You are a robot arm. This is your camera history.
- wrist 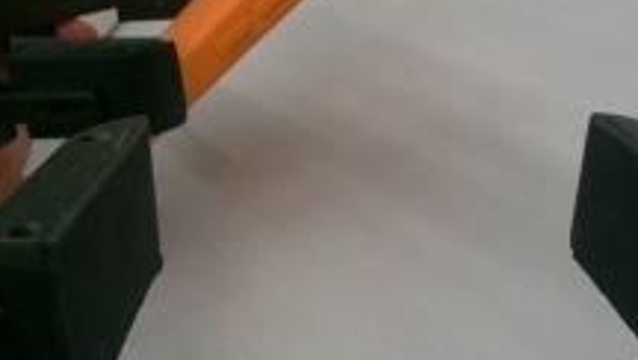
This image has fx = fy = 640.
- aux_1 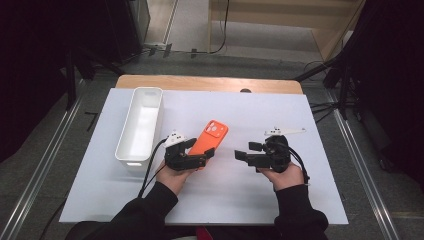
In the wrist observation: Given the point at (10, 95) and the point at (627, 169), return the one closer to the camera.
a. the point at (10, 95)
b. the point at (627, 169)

b.

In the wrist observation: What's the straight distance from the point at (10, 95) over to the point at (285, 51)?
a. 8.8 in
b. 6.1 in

b.

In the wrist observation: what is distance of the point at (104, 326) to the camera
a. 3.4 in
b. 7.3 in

a.

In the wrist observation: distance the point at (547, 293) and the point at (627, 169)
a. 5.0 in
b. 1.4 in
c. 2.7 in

a.

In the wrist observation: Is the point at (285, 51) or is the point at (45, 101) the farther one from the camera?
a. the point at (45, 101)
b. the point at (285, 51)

b.

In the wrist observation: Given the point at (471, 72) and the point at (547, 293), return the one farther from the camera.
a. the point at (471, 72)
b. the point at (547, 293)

a.

